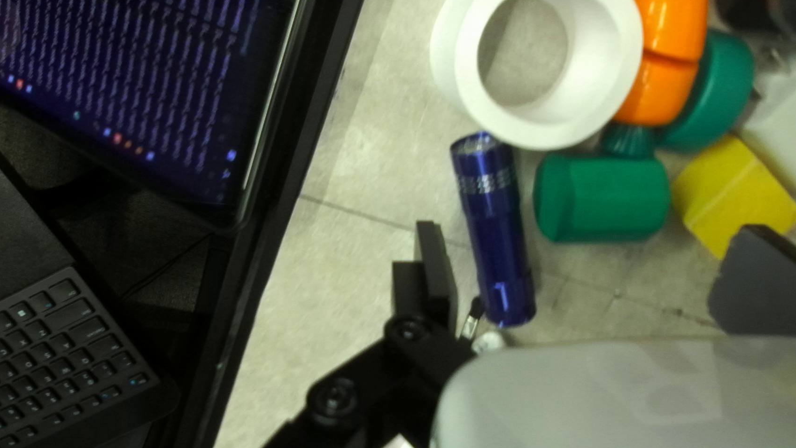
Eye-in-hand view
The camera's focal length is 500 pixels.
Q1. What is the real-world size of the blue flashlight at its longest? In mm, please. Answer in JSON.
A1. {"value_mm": 90}

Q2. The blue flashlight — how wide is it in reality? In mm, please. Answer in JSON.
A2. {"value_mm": 22}

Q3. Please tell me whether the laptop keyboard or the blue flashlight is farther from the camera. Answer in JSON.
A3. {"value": "laptop keyboard"}

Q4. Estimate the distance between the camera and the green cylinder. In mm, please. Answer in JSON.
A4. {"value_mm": 196}

